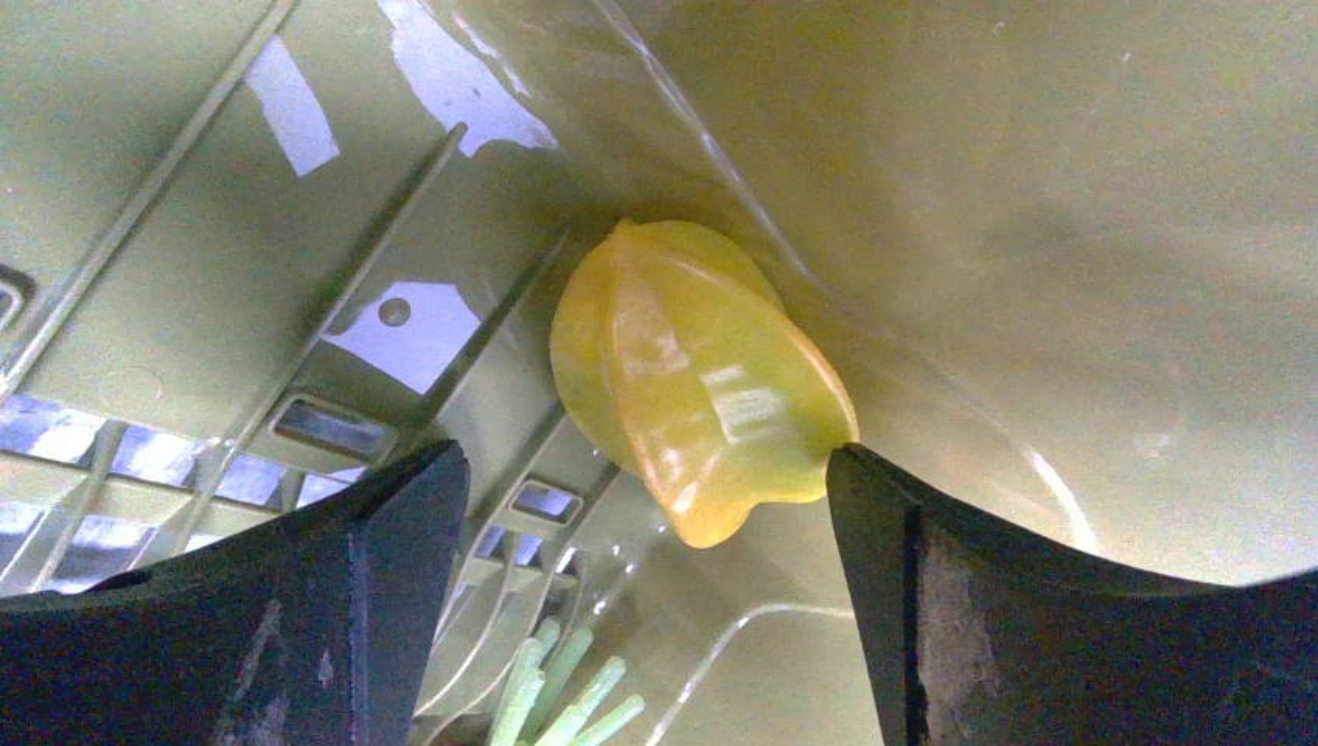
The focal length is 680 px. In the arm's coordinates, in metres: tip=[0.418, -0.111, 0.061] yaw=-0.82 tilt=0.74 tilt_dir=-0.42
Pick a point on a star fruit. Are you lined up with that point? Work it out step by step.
Star fruit: pixel (698, 390)
Going straight down, the gripper lands at: (645, 454)
Gap right in the image ≈ 0.001 m
Gap up in the image ≈ 0.026 m
Image right, in the arm's axes = (cos(yaw), sin(yaw)) = (cos(-0.82), sin(-0.82)) = (0.682, -0.731)
Image up, in the arm's axes = (-sin(yaw), cos(yaw)) = (0.731, 0.682)
Move = gap right × image right + gap up × image up = 0.001 × (0.682, -0.731) + 0.026 × (0.731, 0.682) = (0.020, 0.017) m
Goal = tip + move = (0.418, -0.111) + (0.020, 0.017) = (0.438, -0.094) m
Length of the move = √(0.020² + 0.017²) = 0.026 m
Lined up (within 0.02 m)? 0.026 ≥ 0.02, so no
